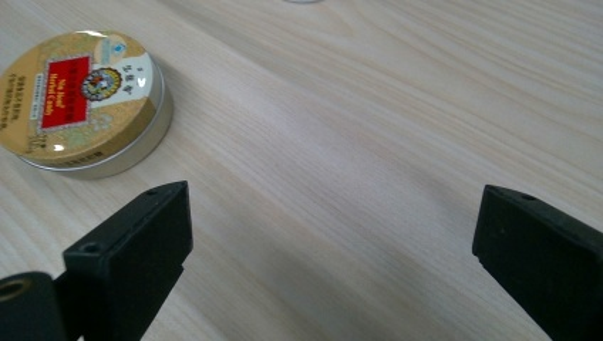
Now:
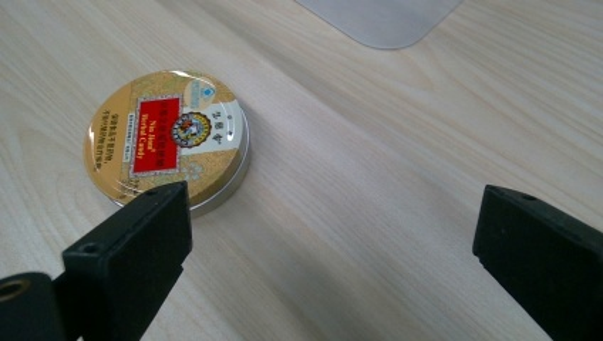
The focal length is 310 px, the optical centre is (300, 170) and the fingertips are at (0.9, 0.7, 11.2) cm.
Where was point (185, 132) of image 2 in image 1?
[95, 87]
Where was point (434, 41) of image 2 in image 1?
out of view
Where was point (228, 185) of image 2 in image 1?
[143, 135]
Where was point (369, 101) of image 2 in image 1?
[290, 51]
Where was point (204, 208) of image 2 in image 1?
[121, 159]
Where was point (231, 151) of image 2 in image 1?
[141, 99]
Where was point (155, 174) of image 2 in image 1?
[64, 127]
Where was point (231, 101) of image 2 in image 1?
[141, 54]
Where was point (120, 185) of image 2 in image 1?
[27, 141]
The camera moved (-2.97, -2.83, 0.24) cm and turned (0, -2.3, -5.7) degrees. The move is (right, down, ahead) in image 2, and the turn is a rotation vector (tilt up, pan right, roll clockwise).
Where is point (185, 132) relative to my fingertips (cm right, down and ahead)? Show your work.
In image 1: (95, 87)
Lens distortion: small
Corrected for the turn = (95, 87) rotated by (0, 2.3, 5.7) degrees = (121, 70)
Disparity in x = 121 - 185 = -64 px
Pixels from centre = 121 - 300 = -179 px
Depth = (focal length · move right - pixels from centre · move ahead) / disparity = (310 · (-2.97) - (-179) · 0.24) / (-64) = (-920.7 - (-42.96)) / (-64) = -877.74 / (-64) = 13.7 cm
Right of the camera = (x - centre x) · depth / focal length = (185 - 300) · 13.7 / 310 = -5.1 cm
Down from the camera = (y - centre y) · depth / focal length = (132 - 170) · 13.7 / 310 = -1.7 cm
From the fingertips = (right, down, depth) - fingertips = (-5.1, -1.7, 13.7) - (0.9, 0.7, 11.2) = (-6.0, -2.4, 2.5) cm
Would the fingertips close on that exact spot? no
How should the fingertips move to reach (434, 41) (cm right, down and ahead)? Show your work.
In image 1: out of view, so can't triangulate
Depth by eye ≈ 18.5 cm
Right of the camera = (x - centre x) · depth / focal length = (434 - 300) · 18.5 / 310 = 8.0 cm
Down from the camera = (y - centre y) · depth / focal length = (41 - 170) · 18.5 / 310 = -7.7 cm
From the fingertips = (right, down, depth) - fingertips = (8.0, -7.7, 18.5) - (0.9, 0.7, 11.2) = (7.1, -8.4, 7.3) cm
Would the fingertips close on that exact spot? no
